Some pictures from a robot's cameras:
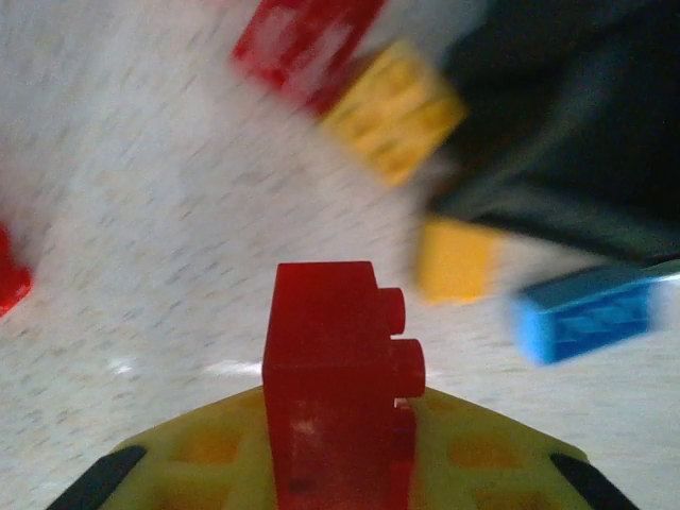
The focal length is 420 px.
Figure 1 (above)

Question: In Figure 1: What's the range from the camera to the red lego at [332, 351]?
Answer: 0.069 metres

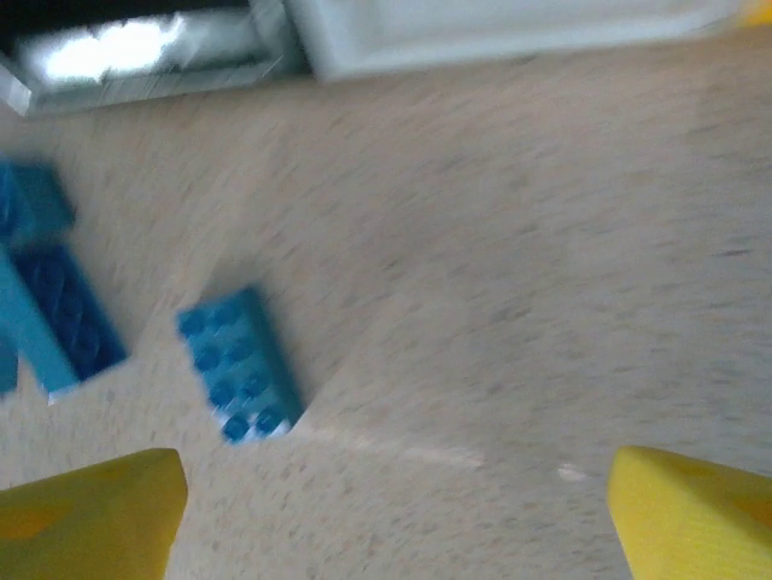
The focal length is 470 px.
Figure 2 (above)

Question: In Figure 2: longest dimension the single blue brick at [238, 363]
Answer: 0.061 metres

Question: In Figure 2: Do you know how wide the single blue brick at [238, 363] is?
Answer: 0.036 metres

